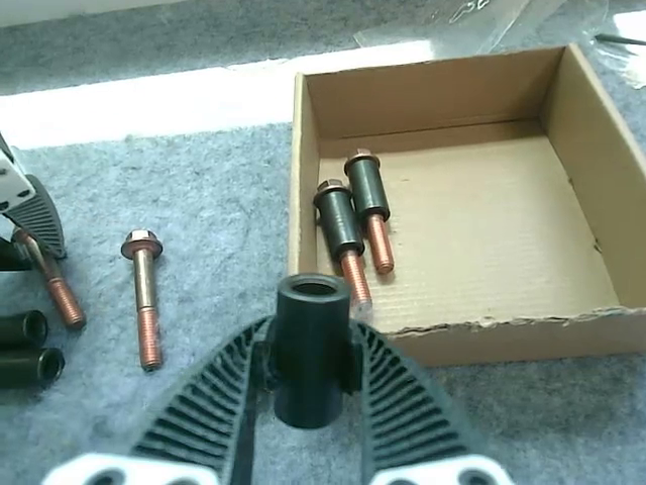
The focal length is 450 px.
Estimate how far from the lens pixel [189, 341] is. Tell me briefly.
Approximately 22 centimeters.
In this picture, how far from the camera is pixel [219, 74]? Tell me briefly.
35 centimeters or so.
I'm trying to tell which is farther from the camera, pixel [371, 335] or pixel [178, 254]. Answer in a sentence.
It's pixel [178, 254].
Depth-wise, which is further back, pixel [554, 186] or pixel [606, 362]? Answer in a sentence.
Pixel [554, 186] is more distant.
